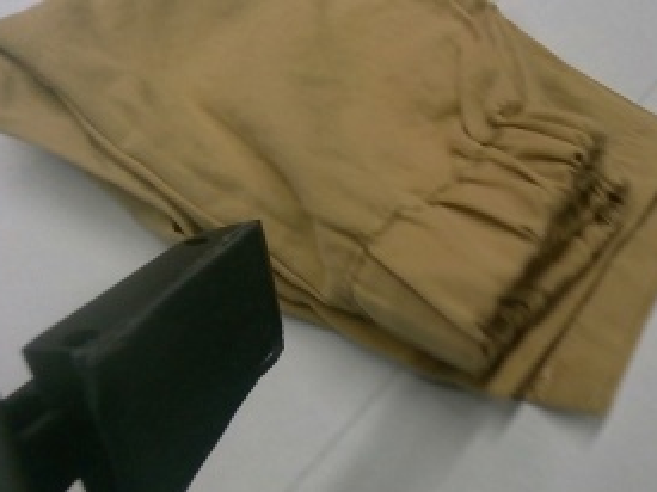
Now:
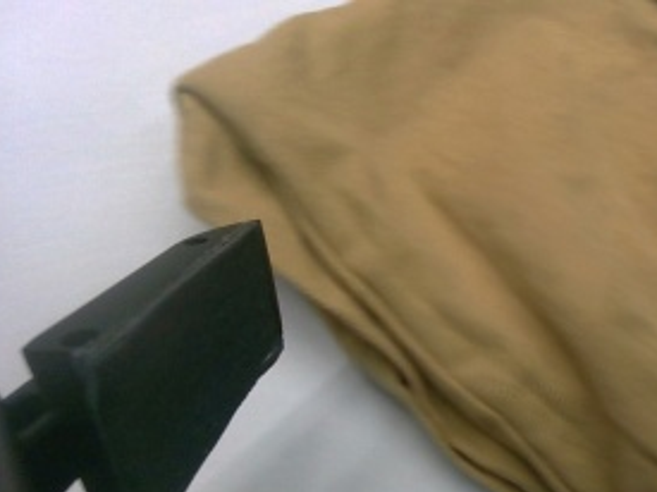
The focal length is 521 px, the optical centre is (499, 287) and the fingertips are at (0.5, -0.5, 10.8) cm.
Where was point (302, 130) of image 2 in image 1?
[78, 58]
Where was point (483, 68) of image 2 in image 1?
[251, 14]
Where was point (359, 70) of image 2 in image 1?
[142, 21]
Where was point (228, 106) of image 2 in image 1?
[13, 46]
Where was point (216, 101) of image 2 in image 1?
[4, 45]
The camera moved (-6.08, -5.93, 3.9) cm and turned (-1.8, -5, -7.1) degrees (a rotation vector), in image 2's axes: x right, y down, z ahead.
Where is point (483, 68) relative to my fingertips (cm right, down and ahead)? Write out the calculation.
Same point in image 1: (251, 14)
Lens distortion: small
Without the rotation = (251, 14) rotated by (1.8, 5, 7.1) degrees = (336, -23)
Shift in x = 336 − 483 = -147 px
Pixels from centre = 336 − 499 = -163 px
Depth = (focal length × move right − pixels from centre × move ahead) / shift = (521 × (-6.08) − (-163) × 3.9) / (-147) = (-3167.68 − (-635.7)) / (-147) = -2531.98 / (-147) = 17.2 cm
Right of the camera = (x − centre x) × depth / focal length = (483 − 499) × 17.2 / 521 = -0.5 cm
Down from the camera = (y − centre y) × depth / focal length = (68 − 287) × 17.2 / 521 = -7.2 cm
Offset = (right, down, depth) − fingertips = (-0.5, -7.2, 17.2) − (0.5, -0.5, 10.8) = (-1.0, -6.7, 6.4) cm
Between the fingers? no
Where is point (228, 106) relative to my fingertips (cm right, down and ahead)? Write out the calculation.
Same point in image 1: (13, 46)
Lens distortion: too large to triangulate
Depth by eye ≈ 11.7 cm
Right of the camera = (x − centre x) × depth / focal length = (228 − 499) × 11.7 / 521 = -6.1 cm
Down from the camera = (y − centre y) × depth / focal length = (106 − 287) × 11.7 / 521 = -4.1 cm
Offset = (right, down, depth) − fingertips = (-6.1, -4.1, 11.7) − (0.5, -0.5, 10.8) = (-6.6, -3.6, 0.9) cm
Between the fingers? no
